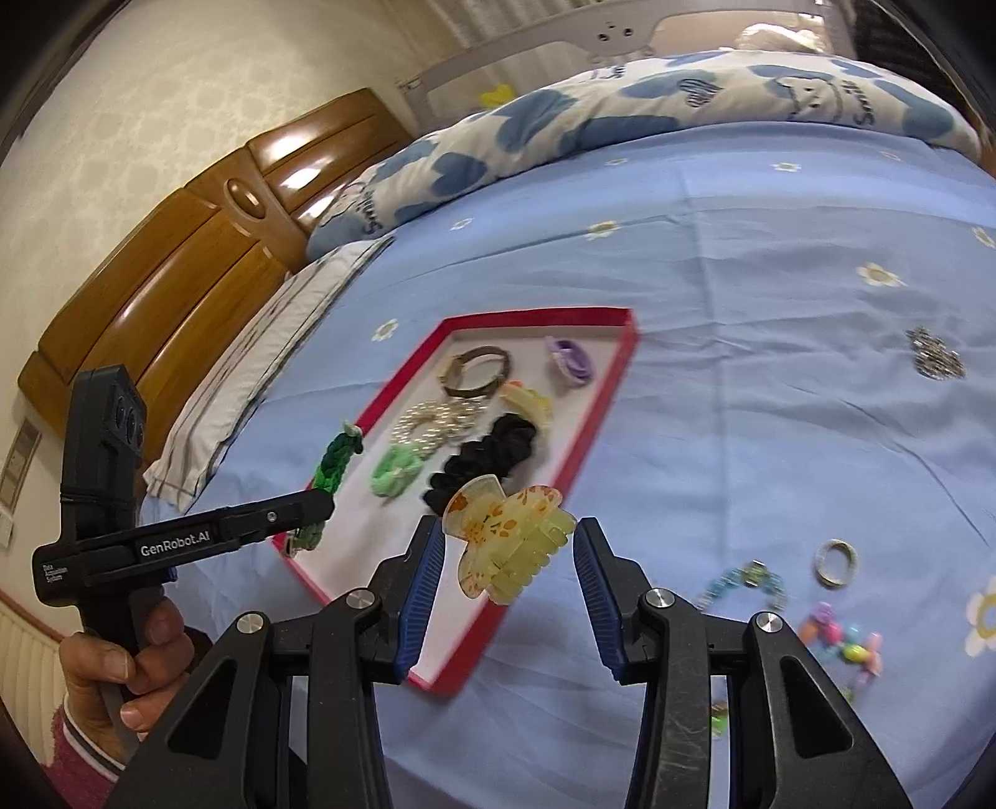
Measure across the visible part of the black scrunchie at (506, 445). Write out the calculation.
True size ≈ 8.6 cm
Edges: (426, 503), (533, 424)
Apparent size = √((533 - 426)² + (503 - 424)²) = 133 px
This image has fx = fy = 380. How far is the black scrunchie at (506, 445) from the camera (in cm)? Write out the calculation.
Depth = focal length × true size / apparent size = 380 × 8.6 / 133 = 24.6 cm
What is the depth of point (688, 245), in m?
0.327
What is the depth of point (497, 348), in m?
0.342
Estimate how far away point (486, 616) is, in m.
0.172
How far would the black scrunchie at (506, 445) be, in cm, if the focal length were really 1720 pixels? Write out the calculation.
Depth = focal length × true size / apparent size = 1720 × 8.6 / 133 = 111.2 cm
